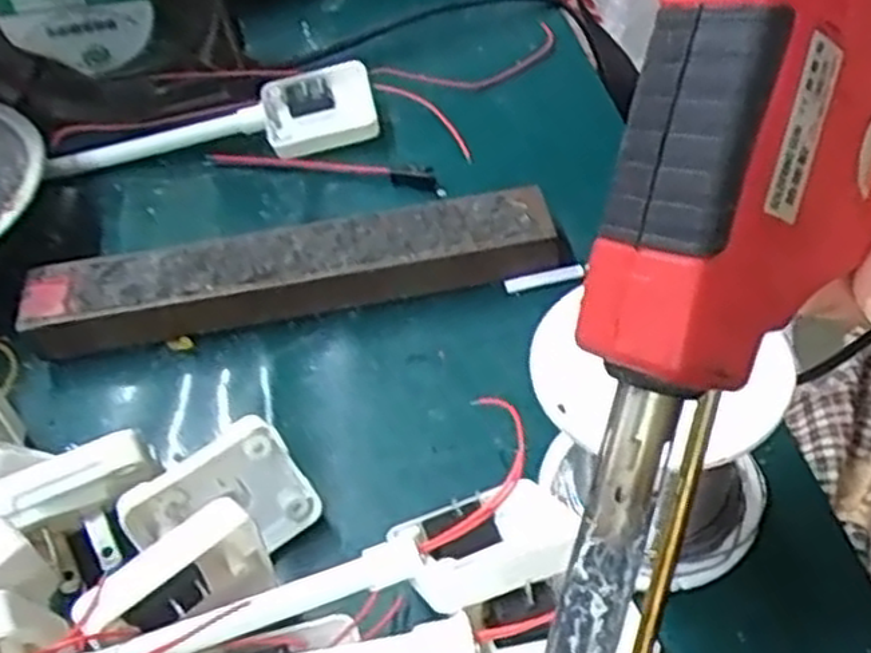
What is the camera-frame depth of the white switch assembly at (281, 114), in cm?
40.4
